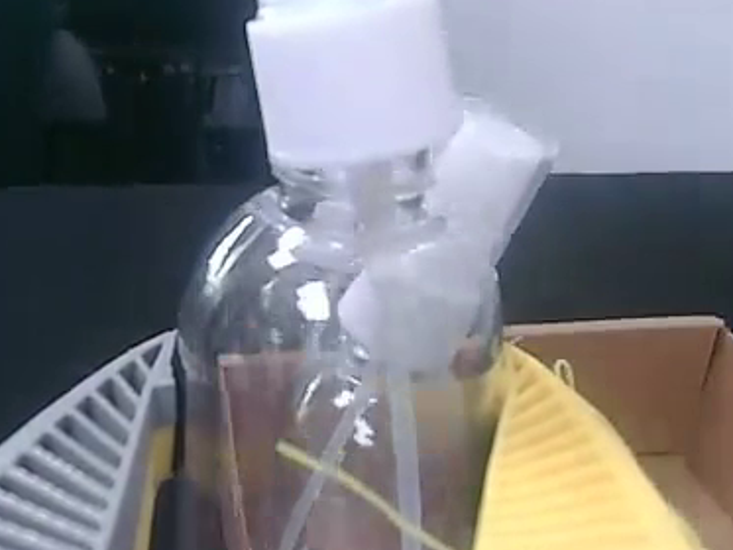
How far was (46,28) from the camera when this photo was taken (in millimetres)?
628

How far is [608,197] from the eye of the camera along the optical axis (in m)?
0.45

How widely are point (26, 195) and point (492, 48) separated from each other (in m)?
1.14

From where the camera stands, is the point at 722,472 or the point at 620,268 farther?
the point at 620,268

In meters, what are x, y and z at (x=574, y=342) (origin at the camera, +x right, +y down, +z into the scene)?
(0.057, 0.018, 0.255)

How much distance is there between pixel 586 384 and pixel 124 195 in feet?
0.74

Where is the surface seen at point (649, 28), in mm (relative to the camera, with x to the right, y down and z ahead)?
(351, -307, 1120)

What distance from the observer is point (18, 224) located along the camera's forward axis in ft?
1.19

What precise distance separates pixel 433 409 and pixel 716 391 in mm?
207

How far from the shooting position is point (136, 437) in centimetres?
10.4

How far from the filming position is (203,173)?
170.2 centimetres

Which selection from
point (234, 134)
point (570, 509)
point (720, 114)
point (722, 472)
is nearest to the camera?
point (570, 509)

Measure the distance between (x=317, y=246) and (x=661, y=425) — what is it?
0.21 metres

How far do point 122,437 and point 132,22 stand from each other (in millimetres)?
1506

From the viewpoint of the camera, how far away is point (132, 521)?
3.91 inches

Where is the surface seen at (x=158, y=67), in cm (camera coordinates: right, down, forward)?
(-37.2, -37.0, 155.1)

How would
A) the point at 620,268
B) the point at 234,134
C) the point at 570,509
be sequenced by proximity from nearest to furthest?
1. the point at 570,509
2. the point at 620,268
3. the point at 234,134

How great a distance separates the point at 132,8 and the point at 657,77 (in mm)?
862

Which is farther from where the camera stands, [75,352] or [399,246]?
[75,352]

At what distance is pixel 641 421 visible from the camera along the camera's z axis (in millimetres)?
281

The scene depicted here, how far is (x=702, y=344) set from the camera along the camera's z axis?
275mm

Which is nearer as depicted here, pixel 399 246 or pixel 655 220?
pixel 399 246

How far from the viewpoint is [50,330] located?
1.008 feet
